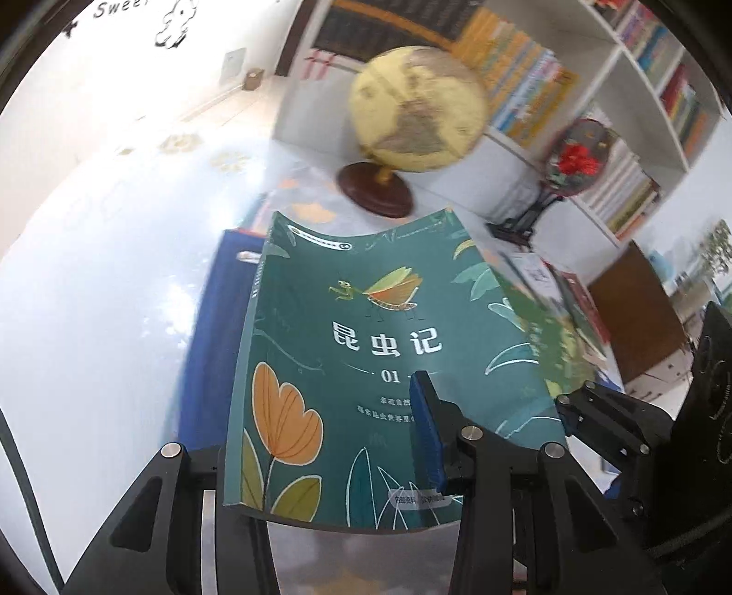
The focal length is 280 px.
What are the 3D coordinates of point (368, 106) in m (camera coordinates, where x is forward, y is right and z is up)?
(0.267, 0.004, 0.215)

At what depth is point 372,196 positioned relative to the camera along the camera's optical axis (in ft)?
1.29

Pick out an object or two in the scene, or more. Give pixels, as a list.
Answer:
- bench (112, 321)

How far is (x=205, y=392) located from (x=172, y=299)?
0.323 ft

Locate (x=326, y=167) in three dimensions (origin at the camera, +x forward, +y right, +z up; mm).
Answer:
(424, -63, 211)

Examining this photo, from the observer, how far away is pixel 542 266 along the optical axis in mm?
547

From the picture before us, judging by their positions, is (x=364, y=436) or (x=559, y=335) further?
(x=559, y=335)

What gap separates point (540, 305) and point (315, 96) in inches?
20.19

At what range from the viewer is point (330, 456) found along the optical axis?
0.09 meters

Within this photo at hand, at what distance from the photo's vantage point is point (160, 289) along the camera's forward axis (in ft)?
0.67

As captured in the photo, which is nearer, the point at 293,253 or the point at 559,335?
the point at 293,253

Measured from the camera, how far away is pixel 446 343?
0.15 meters

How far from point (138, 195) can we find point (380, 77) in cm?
31.7

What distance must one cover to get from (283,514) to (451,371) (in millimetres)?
111

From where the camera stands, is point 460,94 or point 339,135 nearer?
point 460,94

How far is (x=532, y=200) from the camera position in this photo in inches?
19.53

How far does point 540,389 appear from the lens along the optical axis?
11.6 centimetres

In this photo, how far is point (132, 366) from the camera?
6.21 inches
